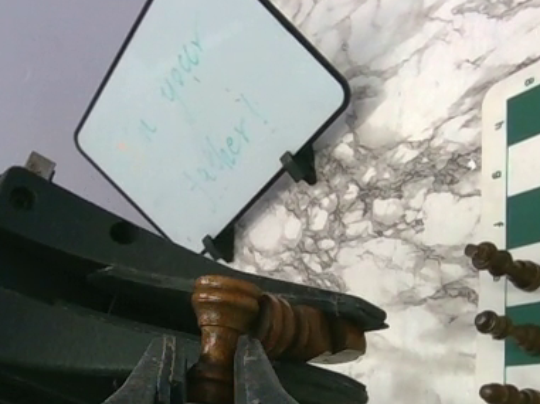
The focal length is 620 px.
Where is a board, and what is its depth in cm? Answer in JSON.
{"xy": [221, 94], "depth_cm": 60.7}
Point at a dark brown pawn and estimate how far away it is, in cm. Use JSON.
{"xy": [501, 396], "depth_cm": 32.3}
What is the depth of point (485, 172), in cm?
42.1
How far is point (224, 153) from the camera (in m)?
0.643
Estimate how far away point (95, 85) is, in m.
0.822
